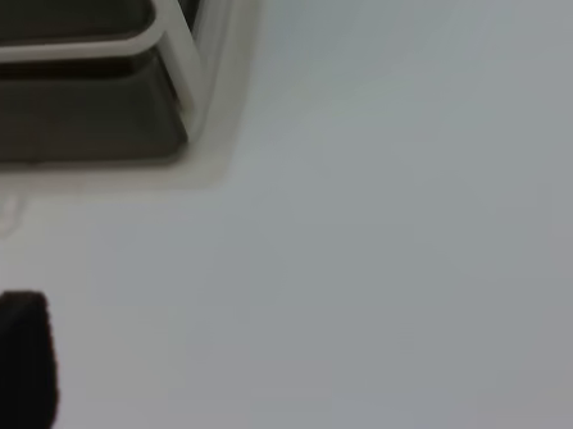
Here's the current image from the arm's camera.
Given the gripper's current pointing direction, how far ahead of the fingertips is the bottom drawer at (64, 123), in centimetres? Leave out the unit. 33.6
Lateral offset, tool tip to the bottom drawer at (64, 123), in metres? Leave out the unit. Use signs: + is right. -0.153
